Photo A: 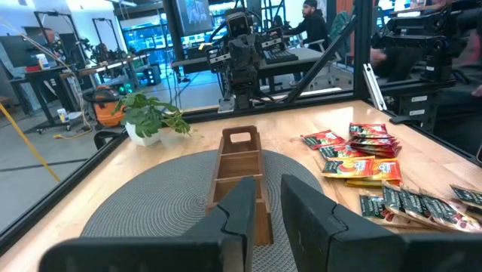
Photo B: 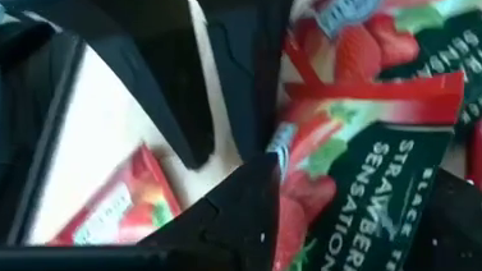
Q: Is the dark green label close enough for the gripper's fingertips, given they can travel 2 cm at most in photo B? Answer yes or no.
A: No.
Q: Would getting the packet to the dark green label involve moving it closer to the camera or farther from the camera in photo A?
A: Closer.
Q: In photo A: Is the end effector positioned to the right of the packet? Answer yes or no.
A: No.
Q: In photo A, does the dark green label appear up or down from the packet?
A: Down.
